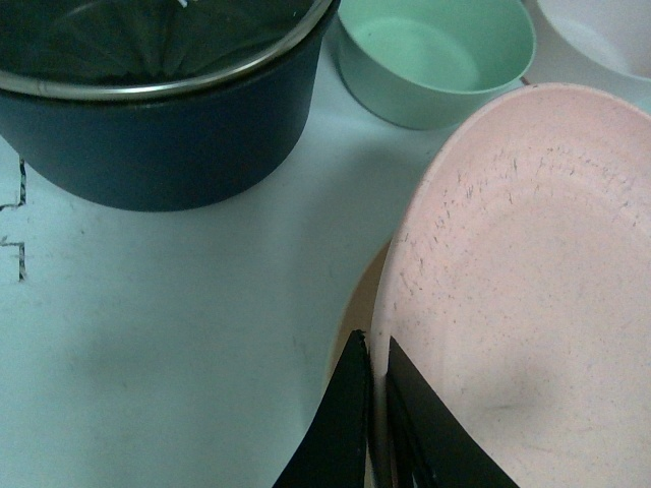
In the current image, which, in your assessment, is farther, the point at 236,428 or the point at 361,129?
the point at 361,129

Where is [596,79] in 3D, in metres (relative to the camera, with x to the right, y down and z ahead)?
(0.165, -0.104, 0.245)

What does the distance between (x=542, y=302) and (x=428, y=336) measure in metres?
0.053

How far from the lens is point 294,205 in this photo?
218 mm

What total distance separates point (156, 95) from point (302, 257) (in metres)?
0.105

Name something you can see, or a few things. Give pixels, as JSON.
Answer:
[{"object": "beige plate", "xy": [359, 306]}]

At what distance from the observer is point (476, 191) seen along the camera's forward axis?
147 millimetres

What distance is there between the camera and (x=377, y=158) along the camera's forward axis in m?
0.239

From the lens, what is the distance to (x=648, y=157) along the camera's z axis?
171 millimetres

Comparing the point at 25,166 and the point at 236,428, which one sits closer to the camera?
the point at 236,428

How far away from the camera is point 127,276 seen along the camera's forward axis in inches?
7.43

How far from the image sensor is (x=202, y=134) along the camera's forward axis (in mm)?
149

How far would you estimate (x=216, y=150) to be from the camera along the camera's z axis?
163 millimetres

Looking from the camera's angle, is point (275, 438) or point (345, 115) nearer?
point (275, 438)

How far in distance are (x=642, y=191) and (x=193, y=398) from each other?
21.5cm

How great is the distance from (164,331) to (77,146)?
84 mm

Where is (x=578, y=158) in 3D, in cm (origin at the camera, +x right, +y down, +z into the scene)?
(10.6, -3.9, 16.9)

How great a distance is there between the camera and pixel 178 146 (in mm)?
150
